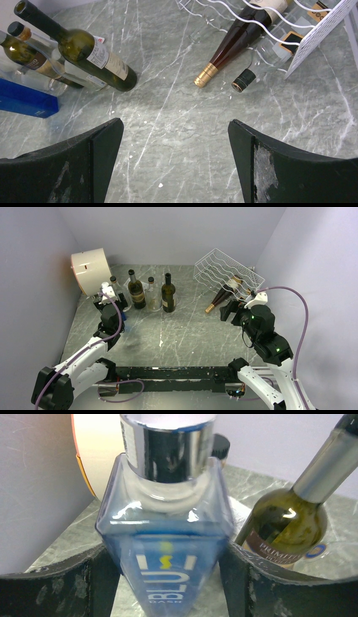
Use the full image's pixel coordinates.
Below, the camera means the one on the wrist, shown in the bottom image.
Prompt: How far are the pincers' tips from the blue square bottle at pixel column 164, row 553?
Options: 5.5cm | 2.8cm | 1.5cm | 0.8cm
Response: 5.5cm

